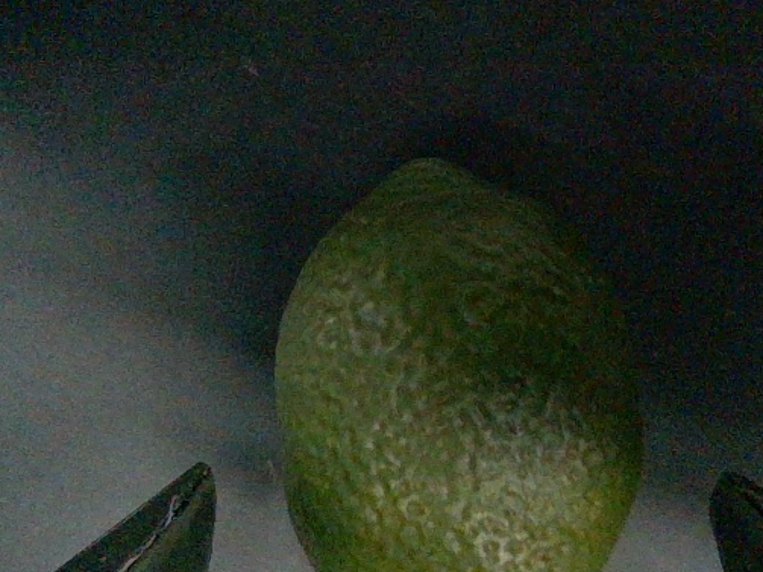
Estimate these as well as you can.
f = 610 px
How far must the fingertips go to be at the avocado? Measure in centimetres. 2.6 cm.
